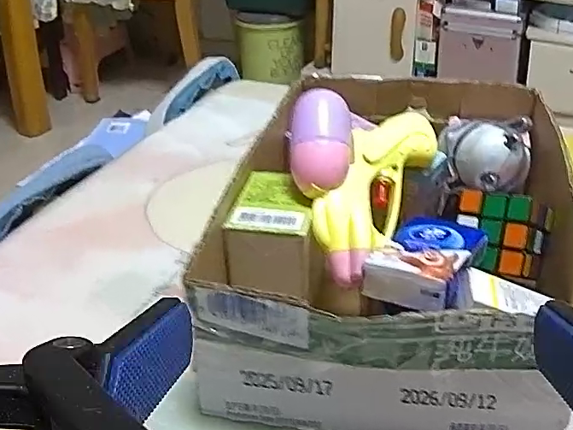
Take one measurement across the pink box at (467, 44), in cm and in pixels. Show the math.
Actual size ≈ 18.4 cm
Endpoints: (439, 42), (520, 48)
Size in pixels = √((520 − 439)² + (48 − 42)²) = 81 px
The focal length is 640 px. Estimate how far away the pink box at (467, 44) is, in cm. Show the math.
Distance = focal length × actual size / size in pixels = 640 × 18.4 / 81 = 145.4 cm
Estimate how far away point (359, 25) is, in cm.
151.2
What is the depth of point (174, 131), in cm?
64.1
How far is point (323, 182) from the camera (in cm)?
33.5
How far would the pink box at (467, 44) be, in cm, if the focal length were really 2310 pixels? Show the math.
Distance = focal length × actual size / size in pixels = 2310 × 18.4 / 81 = 524.7 cm
